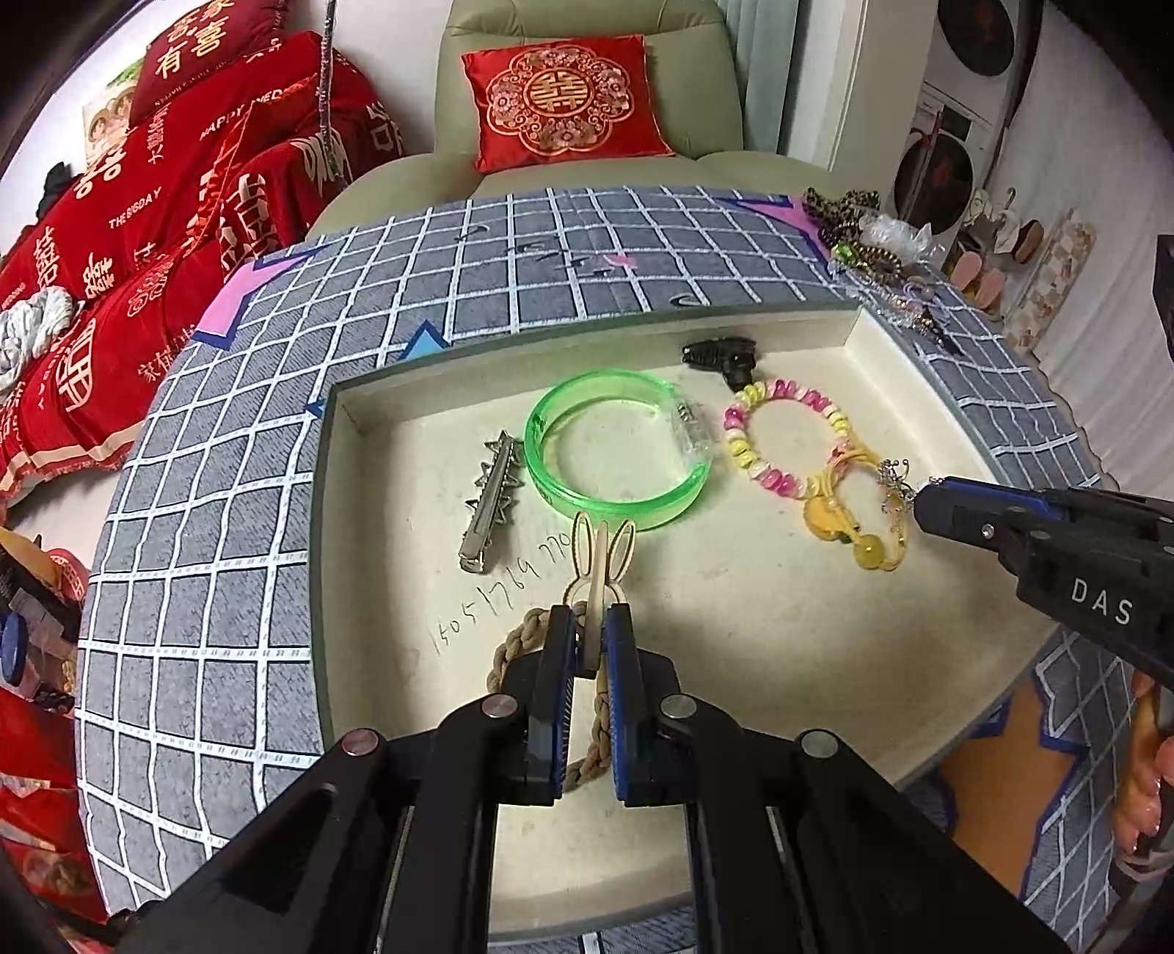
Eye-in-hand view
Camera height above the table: 0.154 m
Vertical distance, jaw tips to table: 0.025 m
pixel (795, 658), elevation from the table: 0.000 m
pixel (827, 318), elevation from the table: 0.024 m
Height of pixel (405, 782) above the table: 0.079 m
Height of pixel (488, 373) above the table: 0.019 m
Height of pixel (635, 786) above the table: 0.079 m
